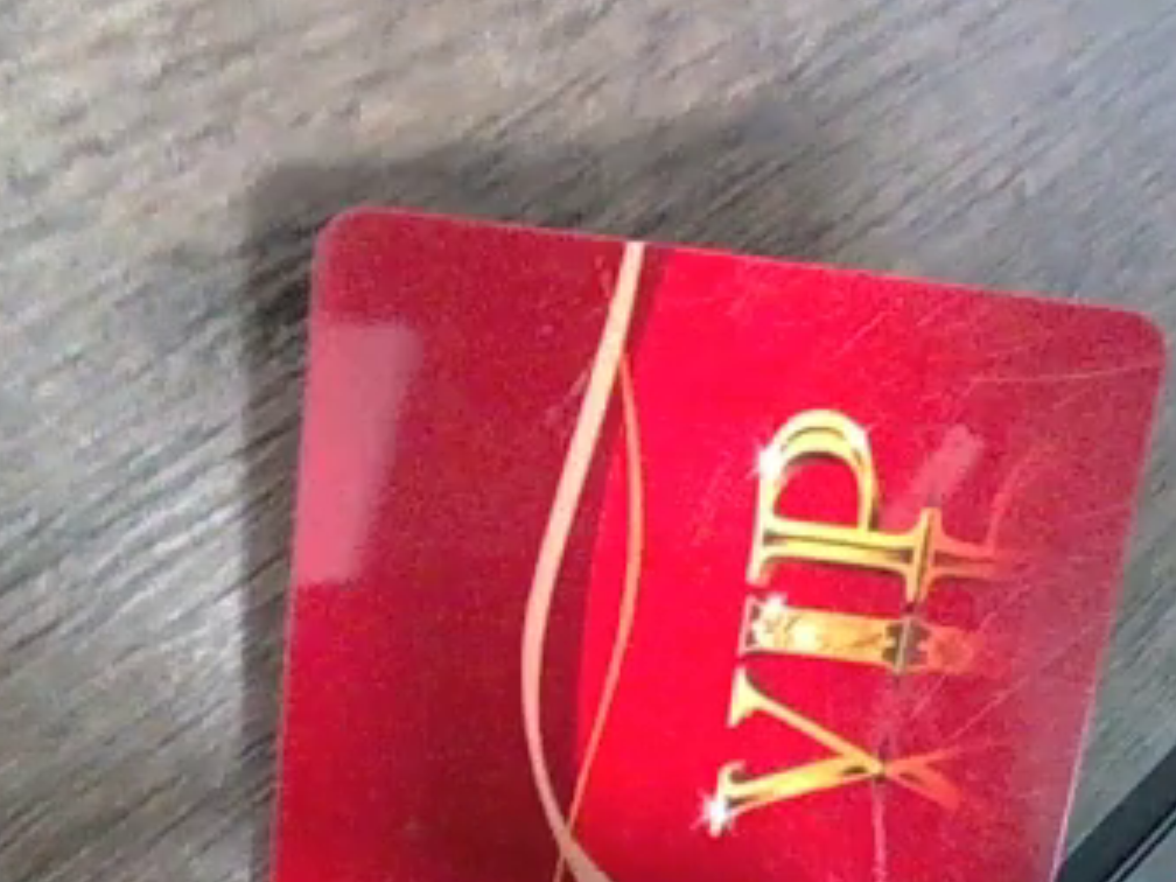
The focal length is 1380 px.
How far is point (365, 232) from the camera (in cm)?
8.3
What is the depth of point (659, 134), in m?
0.105
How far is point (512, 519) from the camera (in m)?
0.087
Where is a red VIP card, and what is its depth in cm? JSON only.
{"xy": [708, 558], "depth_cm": 9.0}
